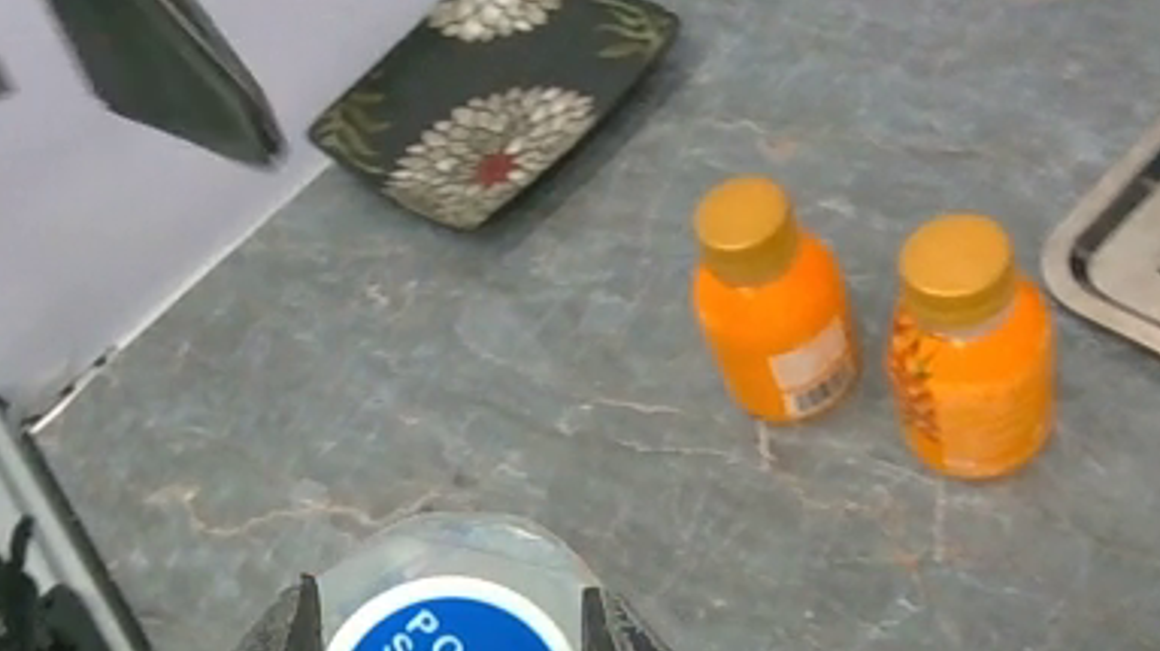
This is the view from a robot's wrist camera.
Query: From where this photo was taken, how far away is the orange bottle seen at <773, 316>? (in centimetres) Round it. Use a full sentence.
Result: From the viewpoint of this photo, the orange bottle seen at <773, 316> is 49 centimetres away.
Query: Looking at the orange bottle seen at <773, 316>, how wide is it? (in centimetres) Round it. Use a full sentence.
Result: For the orange bottle seen at <773, 316>, the width is 6 centimetres.
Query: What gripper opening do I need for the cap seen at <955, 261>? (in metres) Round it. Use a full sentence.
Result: The real width of the cap seen at <955, 261> is roughly 0.04 metres.
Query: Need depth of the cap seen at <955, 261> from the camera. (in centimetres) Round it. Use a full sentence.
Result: From the lens, the cap seen at <955, 261> is about 43 centimetres away.
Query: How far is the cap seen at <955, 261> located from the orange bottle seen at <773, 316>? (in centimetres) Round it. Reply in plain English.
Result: Straight-line distance, the cap seen at <955, 261> to the orange bottle seen at <773, 316>: 8 centimetres.
